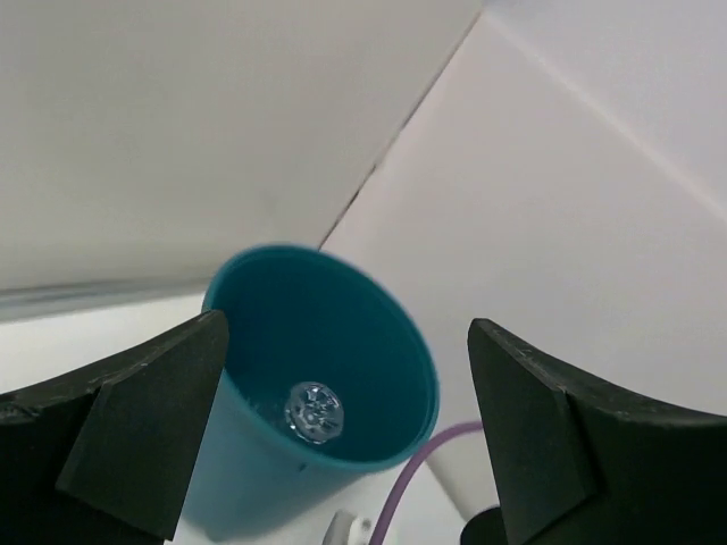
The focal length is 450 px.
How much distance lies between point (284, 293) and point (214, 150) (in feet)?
0.696

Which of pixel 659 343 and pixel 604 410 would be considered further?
pixel 659 343

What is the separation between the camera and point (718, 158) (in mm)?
478

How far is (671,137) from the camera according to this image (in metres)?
0.503

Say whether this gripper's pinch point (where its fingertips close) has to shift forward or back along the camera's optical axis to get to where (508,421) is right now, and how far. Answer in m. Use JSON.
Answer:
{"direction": "back", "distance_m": 0.040}

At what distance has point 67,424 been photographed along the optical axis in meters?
0.072

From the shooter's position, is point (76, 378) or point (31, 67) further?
point (31, 67)

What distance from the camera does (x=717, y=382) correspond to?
0.493 meters

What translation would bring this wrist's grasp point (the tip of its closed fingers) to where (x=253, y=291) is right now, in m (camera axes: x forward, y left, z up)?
(0.349, 0.116, 0.000)

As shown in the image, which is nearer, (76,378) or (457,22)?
(76,378)

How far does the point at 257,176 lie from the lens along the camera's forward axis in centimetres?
65.1

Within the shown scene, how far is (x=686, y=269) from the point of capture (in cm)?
50.4

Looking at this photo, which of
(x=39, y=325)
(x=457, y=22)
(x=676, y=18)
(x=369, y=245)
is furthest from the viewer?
(x=369, y=245)

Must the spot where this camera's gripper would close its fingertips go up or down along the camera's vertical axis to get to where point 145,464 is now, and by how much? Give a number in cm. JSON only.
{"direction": "down", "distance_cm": 2.5}

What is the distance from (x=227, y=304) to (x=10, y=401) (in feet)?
1.295

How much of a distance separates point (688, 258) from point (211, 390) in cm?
55.6

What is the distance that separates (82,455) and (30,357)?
0.571 metres

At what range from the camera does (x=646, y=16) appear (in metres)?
0.509

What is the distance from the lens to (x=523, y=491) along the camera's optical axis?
0.100m

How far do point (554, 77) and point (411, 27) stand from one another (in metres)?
0.201

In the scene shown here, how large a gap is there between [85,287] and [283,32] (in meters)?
0.439

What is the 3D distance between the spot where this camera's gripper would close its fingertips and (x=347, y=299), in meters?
0.380

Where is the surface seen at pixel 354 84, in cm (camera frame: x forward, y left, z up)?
(61.6, 1.2, 26.6)

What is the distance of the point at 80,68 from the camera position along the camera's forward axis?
0.409m

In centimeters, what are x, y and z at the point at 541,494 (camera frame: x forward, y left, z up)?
(8.9, -3.6, -4.4)

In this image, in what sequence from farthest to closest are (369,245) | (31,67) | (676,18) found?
(369,245), (676,18), (31,67)

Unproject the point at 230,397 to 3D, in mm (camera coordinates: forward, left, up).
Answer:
(324, 97, -88)
